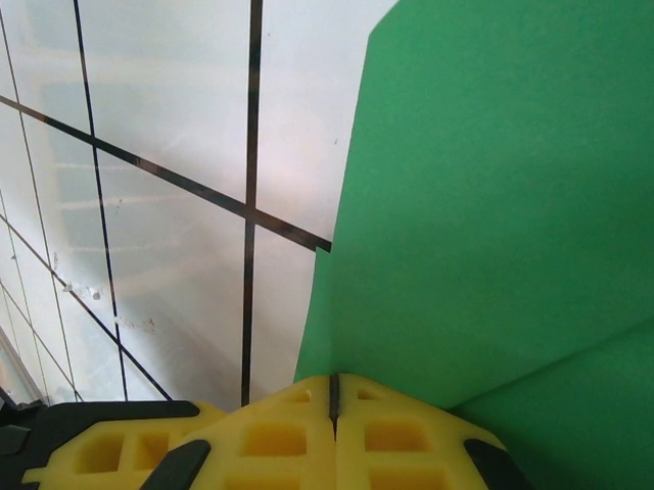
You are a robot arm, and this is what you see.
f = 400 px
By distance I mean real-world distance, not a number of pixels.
Point 41,453 lies at a distance from point 93,27 of about 5.2 inches.
distance from point 416,246 to point 401,135 is roughly 0.8 inches
From point 416,407 to point 164,260 it is 4.1 inches.
Seen from the camera, point 416,407 lies at a depth of 2.9 inches.
In the depth comparison of point 535,358 and point 164,260, the closer one is point 535,358.
Point 416,246 sits 2.8 inches from the camera.
Relative to the camera, point 93,27 sits at a depth of 5.4 inches.
